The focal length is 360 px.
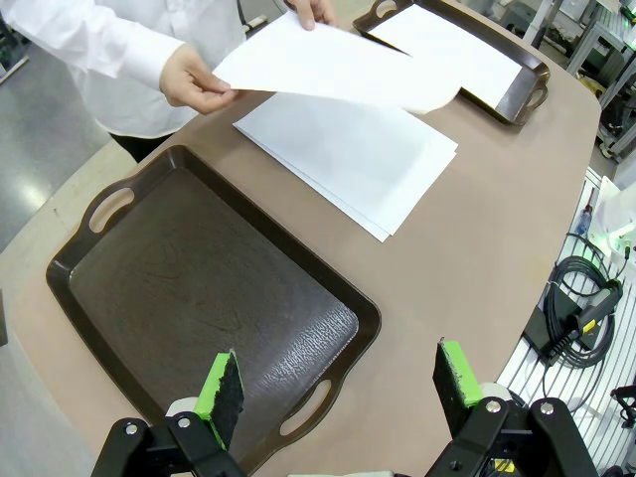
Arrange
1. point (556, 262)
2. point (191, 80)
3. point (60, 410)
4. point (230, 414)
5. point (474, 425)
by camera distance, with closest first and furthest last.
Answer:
point (474, 425) < point (230, 414) < point (191, 80) < point (556, 262) < point (60, 410)

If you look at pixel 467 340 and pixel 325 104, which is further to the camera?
pixel 325 104

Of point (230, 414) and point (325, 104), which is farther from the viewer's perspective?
point (325, 104)

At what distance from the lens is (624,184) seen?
1.447 meters

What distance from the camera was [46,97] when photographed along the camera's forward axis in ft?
5.648

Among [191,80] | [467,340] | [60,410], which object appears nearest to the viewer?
[191,80]

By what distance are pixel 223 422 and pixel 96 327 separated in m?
0.407

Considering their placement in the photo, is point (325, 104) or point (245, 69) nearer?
point (245, 69)

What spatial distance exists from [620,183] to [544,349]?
65.24 inches

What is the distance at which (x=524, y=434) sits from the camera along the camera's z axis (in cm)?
8.1

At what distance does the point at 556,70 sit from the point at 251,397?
95.2cm

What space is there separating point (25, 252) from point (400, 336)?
5.832ft

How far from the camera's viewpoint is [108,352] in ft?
1.293

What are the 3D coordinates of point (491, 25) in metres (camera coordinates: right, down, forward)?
(0.449, -0.552, 0.724)

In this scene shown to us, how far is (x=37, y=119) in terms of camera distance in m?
1.649

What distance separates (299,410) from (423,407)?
0.502 ft

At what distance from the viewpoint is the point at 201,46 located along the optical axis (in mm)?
564

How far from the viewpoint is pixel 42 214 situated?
1.424m

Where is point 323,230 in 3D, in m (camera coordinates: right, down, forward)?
(0.010, -0.015, 0.481)

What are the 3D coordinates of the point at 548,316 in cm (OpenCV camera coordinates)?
(44.3, 14.4, 57.6)

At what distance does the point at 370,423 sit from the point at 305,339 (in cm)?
13.1

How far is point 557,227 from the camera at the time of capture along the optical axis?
0.507 meters

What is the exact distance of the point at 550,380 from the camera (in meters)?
0.541
